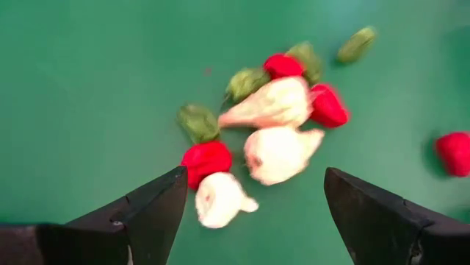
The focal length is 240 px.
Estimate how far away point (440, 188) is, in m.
0.206
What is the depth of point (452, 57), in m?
0.277
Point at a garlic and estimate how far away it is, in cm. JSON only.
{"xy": [280, 148], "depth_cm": 15.8}
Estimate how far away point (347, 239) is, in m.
0.093
